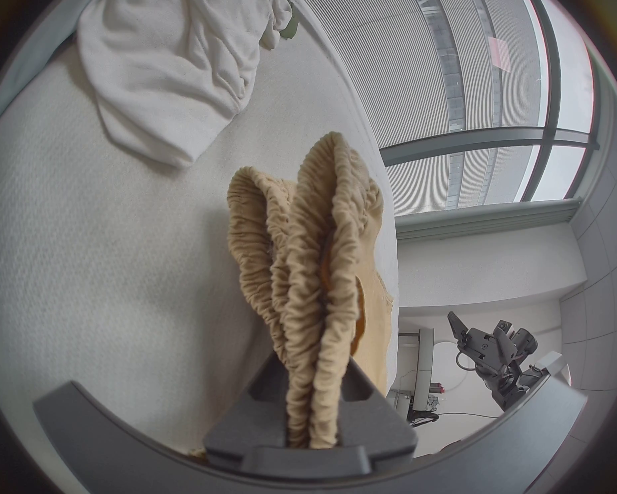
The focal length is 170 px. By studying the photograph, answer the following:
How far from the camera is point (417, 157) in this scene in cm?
107.0

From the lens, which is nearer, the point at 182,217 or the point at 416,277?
the point at 182,217

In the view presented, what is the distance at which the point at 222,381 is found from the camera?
6.8cm

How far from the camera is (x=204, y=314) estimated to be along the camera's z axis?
0.223 ft

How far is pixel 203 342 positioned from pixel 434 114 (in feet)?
5.056

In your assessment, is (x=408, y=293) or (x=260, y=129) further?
(x=408, y=293)

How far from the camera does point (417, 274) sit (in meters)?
1.716

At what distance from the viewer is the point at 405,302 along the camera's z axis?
66.70 inches

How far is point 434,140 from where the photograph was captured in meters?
0.980

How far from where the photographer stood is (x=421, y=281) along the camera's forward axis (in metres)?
1.670

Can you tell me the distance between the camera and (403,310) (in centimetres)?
181.0

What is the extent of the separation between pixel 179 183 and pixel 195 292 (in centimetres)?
4.9

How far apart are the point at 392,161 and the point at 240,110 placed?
139.9cm

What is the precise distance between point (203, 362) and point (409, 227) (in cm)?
197.2

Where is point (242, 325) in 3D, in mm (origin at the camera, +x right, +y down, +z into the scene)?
(-36, 42, 85)

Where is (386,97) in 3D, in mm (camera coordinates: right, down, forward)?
(507, -957, 828)

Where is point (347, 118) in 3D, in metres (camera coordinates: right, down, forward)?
(0.087, -0.281, 0.321)

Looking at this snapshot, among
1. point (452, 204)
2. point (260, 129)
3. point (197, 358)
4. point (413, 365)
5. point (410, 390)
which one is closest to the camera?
point (197, 358)

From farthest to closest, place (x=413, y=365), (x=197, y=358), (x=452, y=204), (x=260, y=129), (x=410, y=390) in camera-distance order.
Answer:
(x=413, y=365)
(x=410, y=390)
(x=452, y=204)
(x=260, y=129)
(x=197, y=358)

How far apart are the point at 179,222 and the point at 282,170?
8.7 cm

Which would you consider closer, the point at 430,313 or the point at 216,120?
the point at 216,120

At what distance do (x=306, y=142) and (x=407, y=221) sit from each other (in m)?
1.754

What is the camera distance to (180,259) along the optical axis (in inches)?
2.43
